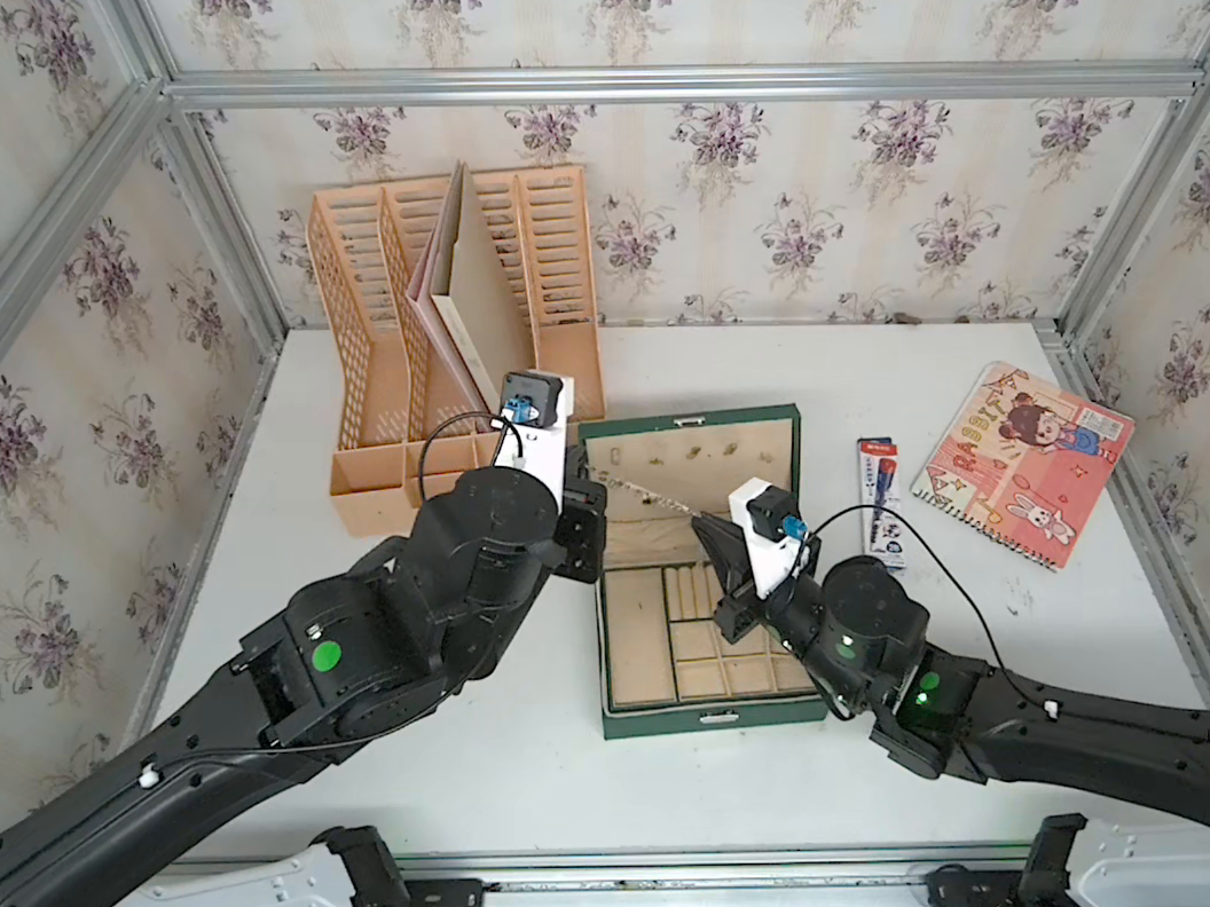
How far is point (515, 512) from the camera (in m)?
0.435
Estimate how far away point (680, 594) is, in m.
0.901
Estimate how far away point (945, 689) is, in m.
0.609
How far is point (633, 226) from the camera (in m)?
1.159
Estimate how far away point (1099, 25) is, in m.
0.947
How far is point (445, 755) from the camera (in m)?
1.206
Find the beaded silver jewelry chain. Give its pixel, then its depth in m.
(654, 470), 0.885 m
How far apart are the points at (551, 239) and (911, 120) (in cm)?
48.1
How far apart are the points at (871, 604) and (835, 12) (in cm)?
68.3
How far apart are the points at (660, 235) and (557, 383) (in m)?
0.679
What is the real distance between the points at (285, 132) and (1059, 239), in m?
1.041
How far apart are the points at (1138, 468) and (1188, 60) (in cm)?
51.6
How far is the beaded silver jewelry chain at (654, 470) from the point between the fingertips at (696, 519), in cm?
14.1
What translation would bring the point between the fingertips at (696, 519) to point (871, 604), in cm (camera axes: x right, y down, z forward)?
11.2, 3.5, -17.2
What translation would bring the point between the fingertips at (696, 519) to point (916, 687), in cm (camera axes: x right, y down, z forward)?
15.7, 10.9, -12.6
